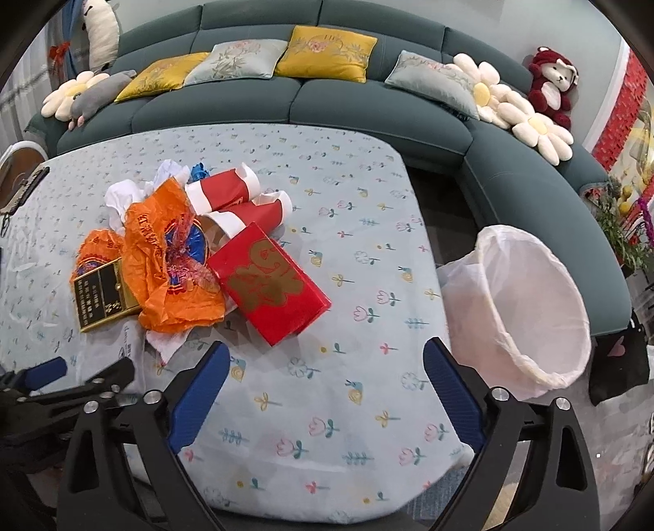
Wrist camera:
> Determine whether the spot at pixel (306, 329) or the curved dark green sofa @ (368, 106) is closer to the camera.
The spot at pixel (306, 329).
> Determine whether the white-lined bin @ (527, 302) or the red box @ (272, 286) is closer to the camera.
The red box.
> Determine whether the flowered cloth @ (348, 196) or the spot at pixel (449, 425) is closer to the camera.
The spot at pixel (449, 425).
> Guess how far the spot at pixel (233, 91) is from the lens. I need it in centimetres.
~70.8 cm.
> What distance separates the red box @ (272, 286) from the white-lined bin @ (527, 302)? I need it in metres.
~0.437 m.
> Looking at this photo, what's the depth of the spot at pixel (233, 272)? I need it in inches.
~7.4 in.
